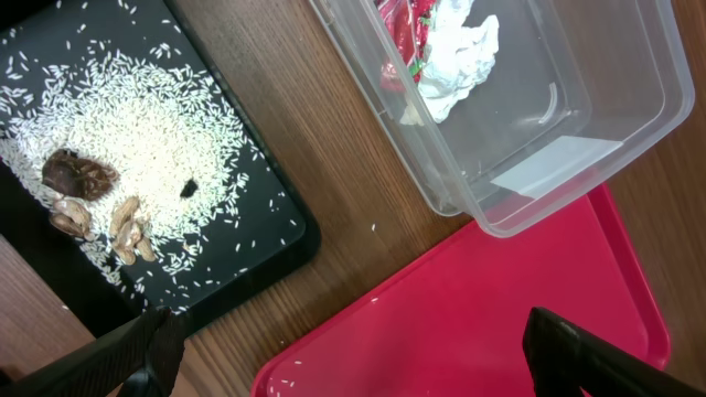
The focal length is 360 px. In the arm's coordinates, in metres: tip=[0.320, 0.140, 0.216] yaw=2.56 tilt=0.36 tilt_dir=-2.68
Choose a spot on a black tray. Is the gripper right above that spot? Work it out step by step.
Black tray: at (104, 308)
Going straight down, the gripper lands at: (304, 201)
Gap right in the picture ≈ -0.166 m
Gap up in the picture ≈ -0.086 m
Picture right, in the arm's axes = (cos(yaw), sin(yaw)) = (cos(2.56), sin(2.56)) = (-0.836, 0.549)
Picture up, in the arm's axes = (-sin(yaw), cos(yaw)) = (-0.549, -0.836)
Move = gap right · picture right + gap up · picture up = -0.166 · (-0.836, 0.549) + (-0.086) · (-0.549, -0.836) = (0.186, -0.019) m
Target = tip + move = (0.320, 0.140) + (0.186, -0.019) = (0.506, 0.121) m
Distance to move = √(0.186² + (-0.019)²) = 0.187 m
Lined up (within 0.02 m)? 0.187 ≥ 0.02, so no
